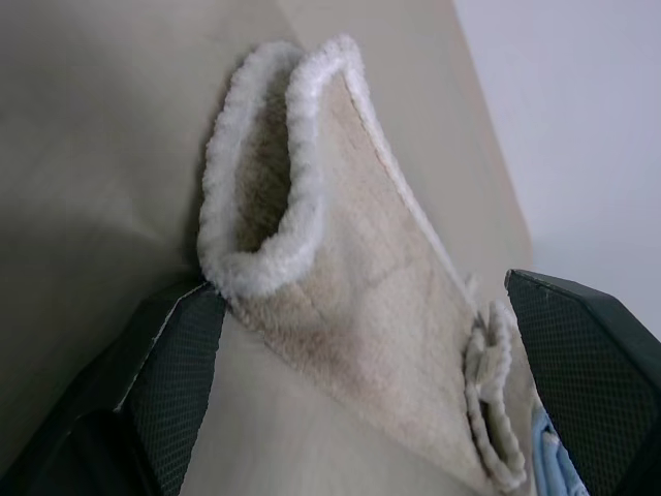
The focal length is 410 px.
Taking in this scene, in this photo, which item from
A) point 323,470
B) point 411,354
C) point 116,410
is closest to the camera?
point 116,410

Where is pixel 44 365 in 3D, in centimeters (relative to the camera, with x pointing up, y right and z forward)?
(-2.0, -4.9, 6.9)

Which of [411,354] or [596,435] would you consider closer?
[596,435]

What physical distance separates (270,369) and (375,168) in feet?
0.337

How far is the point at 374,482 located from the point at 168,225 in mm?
119

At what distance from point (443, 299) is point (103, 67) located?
0.648ft

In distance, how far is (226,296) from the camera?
0.300 ft

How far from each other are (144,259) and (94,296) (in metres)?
0.012

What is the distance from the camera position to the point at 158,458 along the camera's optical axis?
6.3 cm

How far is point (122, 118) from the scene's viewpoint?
0.280 feet

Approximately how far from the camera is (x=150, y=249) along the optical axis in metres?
0.085

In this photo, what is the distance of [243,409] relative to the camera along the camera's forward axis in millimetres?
99

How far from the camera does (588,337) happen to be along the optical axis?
0.069m

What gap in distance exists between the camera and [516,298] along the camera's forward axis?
0.099 metres

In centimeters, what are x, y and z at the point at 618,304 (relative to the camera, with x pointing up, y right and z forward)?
(-1.0, 5.2, 7.2)

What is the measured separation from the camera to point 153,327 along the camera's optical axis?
0.217ft

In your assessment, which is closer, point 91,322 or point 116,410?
point 116,410
